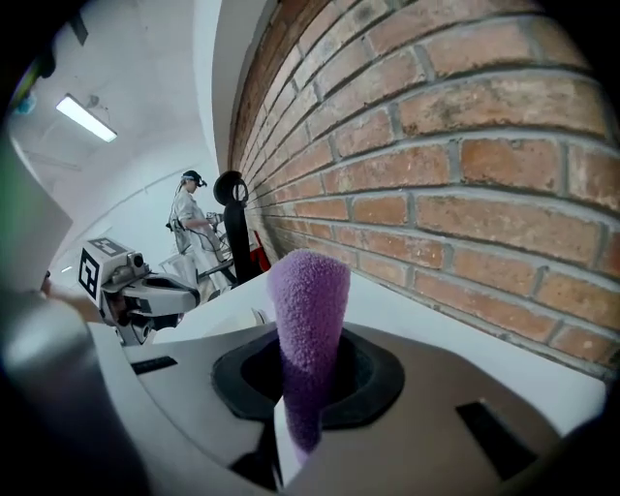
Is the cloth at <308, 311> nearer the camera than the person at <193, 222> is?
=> yep
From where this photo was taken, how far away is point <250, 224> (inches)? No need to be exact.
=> 69 in.
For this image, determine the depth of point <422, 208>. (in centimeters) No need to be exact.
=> Depth: 16 cm.
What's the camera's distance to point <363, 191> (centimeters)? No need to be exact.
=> 23 cm.
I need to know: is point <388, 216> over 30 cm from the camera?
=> nope
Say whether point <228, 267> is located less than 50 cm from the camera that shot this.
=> nope
